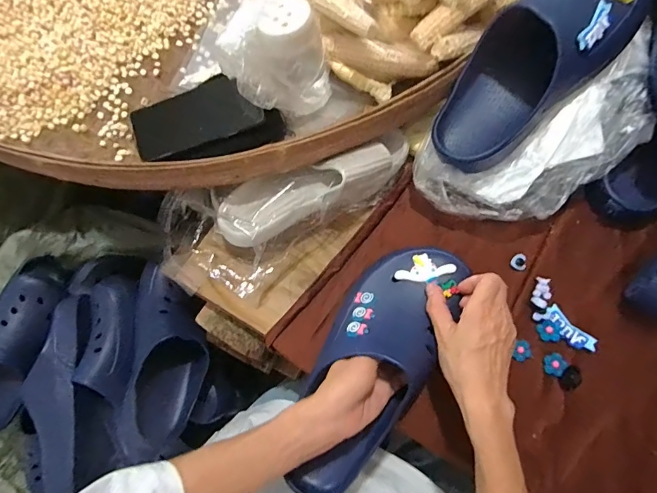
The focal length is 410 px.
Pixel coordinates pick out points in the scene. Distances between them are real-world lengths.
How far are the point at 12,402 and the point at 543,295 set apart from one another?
816mm

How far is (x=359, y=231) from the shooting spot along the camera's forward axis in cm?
55.1

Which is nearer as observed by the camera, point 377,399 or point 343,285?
point 377,399

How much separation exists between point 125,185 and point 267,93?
20.8 cm

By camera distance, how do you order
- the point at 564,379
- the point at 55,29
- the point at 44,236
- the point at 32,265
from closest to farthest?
1. the point at 564,379
2. the point at 55,29
3. the point at 32,265
4. the point at 44,236

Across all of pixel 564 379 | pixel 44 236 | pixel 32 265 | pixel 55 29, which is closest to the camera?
pixel 564 379

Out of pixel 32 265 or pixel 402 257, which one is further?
pixel 32 265

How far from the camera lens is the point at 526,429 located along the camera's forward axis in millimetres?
469

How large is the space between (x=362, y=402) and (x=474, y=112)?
0.359m

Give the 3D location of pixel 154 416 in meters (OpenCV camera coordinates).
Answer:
(-0.251, 0.245, 0.588)

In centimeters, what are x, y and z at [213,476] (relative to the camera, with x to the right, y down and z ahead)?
(-10.9, 21.7, 38.6)

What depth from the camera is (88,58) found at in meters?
0.598

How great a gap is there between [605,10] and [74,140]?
2.232 feet

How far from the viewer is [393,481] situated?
1.815 ft

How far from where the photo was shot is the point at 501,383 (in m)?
0.389

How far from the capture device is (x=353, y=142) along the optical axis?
0.502 meters

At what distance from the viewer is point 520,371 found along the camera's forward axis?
0.488 m

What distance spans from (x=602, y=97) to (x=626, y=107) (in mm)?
32

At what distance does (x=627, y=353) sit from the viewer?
0.497 meters

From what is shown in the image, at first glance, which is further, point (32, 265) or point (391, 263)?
point (32, 265)

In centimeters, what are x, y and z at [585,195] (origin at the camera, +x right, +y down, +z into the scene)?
(33.5, -6.6, 55.4)

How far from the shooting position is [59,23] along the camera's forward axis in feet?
2.033

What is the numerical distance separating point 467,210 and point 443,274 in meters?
0.110
